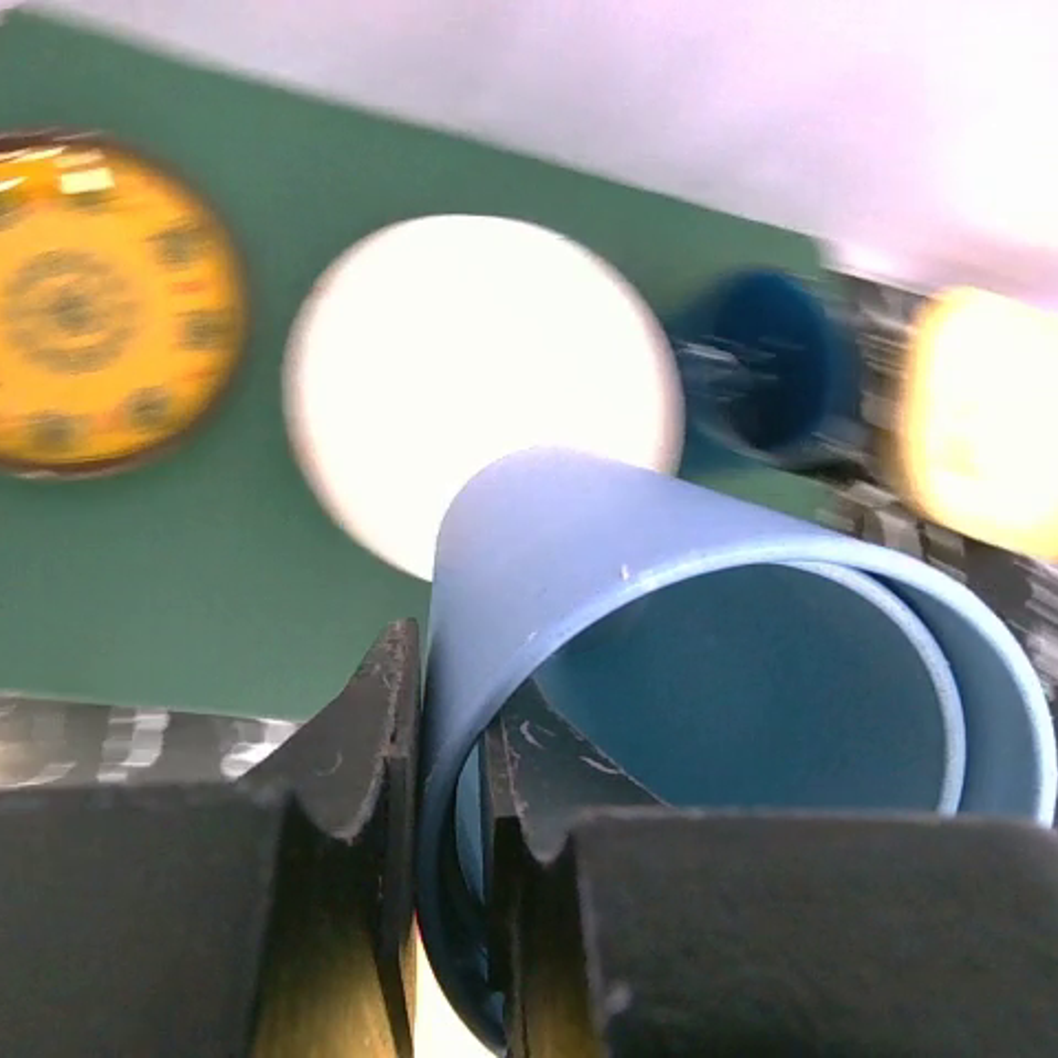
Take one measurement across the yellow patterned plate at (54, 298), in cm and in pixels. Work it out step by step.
True size ≈ 14.6 cm
Opposite edges: (54, 135), (54, 472)
Apparent size = 472 - 135 = 337 px
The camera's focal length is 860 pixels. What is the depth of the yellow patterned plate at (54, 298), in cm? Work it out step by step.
Depth = focal length * true size / apparent size = 860 * 14.6 / 337 = 37.3 cm
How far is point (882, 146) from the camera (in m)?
0.413
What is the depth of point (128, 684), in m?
0.364
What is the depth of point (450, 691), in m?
0.108
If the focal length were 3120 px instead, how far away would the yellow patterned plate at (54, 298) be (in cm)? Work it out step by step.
Depth = focal length * true size / apparent size = 3120 * 14.6 / 337 = 135.2 cm
